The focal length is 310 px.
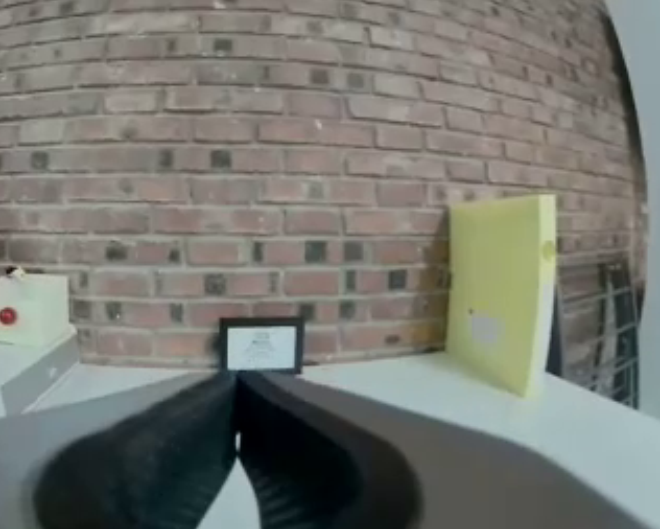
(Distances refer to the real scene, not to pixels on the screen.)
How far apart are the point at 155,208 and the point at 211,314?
22.6cm

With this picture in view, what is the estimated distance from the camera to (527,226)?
19.38 inches

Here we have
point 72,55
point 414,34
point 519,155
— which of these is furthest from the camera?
point 519,155

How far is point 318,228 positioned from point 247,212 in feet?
0.459

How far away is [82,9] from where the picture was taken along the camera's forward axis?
1.260ft

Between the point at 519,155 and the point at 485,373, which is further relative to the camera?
the point at 519,155

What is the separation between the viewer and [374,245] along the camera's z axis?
0.651 m

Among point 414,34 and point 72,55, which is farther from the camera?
point 414,34

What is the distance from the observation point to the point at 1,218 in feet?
1.298

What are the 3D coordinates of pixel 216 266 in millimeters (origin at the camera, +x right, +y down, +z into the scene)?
(-205, 7, 553)

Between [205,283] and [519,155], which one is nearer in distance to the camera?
[205,283]

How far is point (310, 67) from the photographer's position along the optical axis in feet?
1.847

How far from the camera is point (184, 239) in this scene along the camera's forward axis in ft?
1.732

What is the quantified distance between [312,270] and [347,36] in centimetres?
49.9

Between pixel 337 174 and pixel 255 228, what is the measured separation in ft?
0.628

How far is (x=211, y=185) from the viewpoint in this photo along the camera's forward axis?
0.530 meters

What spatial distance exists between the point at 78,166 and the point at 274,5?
523 mm

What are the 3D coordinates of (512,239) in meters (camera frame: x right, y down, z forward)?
(0.309, -0.035, 0.526)

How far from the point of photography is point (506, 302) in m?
0.549

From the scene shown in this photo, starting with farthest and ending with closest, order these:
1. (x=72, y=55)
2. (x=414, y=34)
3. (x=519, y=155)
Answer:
(x=519, y=155), (x=414, y=34), (x=72, y=55)

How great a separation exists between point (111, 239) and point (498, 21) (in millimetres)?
1106

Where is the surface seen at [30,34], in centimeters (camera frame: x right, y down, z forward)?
(-59.3, -47.0, 35.1)

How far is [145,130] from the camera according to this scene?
0.474 meters
